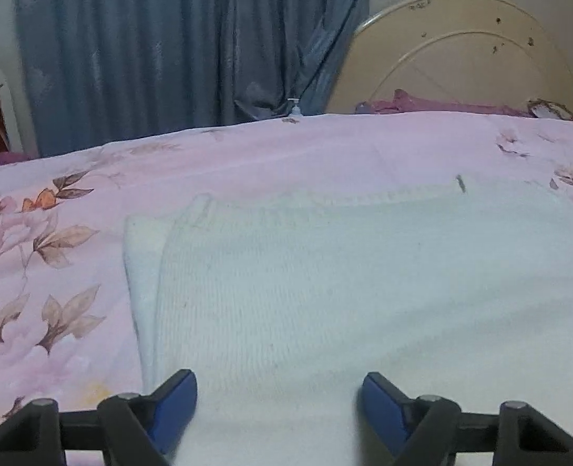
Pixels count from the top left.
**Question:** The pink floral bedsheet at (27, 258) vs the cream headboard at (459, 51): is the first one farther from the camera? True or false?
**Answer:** false

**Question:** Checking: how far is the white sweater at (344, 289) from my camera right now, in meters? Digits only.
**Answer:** 0.213

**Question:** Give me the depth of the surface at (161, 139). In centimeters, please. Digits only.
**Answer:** 43.1

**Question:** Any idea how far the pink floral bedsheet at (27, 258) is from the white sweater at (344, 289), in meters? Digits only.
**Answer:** 0.219

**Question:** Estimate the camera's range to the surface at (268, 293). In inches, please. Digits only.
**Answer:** 8.2

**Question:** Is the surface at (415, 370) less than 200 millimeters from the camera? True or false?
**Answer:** true

